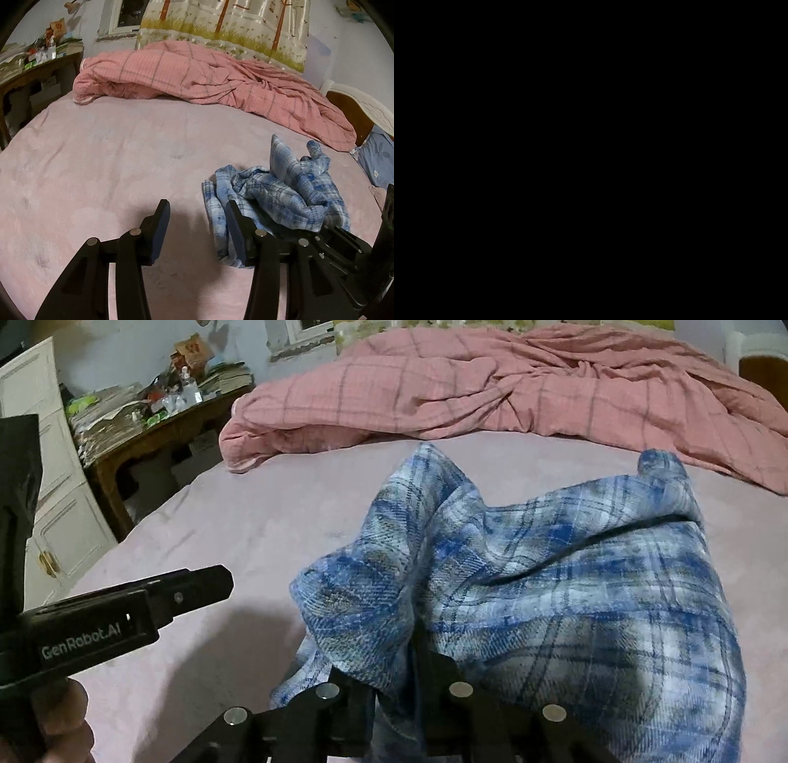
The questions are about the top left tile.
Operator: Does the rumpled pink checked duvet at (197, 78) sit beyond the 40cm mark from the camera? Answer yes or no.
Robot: Yes.
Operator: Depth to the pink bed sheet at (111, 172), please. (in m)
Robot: Approx. 0.235m.
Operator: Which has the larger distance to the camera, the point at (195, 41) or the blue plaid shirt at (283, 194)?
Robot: The point at (195, 41).
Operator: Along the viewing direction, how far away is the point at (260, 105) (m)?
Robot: Approx. 0.571m.
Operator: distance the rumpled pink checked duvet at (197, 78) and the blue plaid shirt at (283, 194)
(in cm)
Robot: Approx. 53.5cm.
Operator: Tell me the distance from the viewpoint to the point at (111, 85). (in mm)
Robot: Approx. 453mm.
